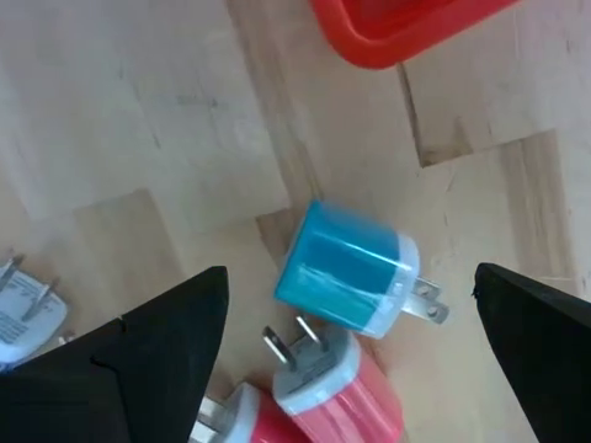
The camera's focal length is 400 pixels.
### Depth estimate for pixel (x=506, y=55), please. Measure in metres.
0.12

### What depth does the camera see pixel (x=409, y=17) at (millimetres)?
71

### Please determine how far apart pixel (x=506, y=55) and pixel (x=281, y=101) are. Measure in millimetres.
71

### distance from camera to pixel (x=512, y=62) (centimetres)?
12

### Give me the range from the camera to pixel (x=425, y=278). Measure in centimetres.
14

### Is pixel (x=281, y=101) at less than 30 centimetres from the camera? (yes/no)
yes

